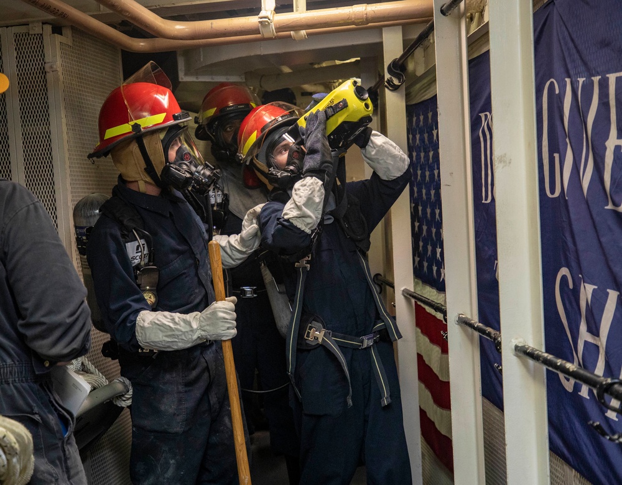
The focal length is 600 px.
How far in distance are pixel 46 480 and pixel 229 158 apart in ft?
7.84

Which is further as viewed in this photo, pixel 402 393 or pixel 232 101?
pixel 232 101

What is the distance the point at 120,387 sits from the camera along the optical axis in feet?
8.81

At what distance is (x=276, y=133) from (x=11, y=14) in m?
1.39

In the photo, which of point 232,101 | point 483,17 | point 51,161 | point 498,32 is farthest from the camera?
point 232,101

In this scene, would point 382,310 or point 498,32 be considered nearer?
point 498,32

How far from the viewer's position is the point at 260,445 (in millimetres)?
4230

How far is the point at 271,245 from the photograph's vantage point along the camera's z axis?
2533 millimetres

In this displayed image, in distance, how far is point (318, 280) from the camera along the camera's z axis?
2676mm

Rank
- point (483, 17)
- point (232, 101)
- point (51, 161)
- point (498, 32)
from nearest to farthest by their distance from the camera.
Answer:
point (498, 32), point (483, 17), point (51, 161), point (232, 101)

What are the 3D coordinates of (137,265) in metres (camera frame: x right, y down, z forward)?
(-0.69, 0.09, 2.39)

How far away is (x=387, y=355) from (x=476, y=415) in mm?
697

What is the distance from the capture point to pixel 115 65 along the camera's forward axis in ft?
11.2

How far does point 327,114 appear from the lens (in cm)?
252

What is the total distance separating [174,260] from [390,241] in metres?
1.67

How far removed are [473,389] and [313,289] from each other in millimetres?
887

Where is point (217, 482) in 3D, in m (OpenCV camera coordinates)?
(-0.40, 1.03, 2.55)

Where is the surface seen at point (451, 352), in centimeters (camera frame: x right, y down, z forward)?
(49, 38, 208)

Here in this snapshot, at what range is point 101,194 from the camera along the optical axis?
8.89 ft

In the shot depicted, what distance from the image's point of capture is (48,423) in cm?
166

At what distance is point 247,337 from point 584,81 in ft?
7.67

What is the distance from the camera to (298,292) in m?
2.64

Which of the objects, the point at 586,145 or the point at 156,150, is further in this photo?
the point at 156,150
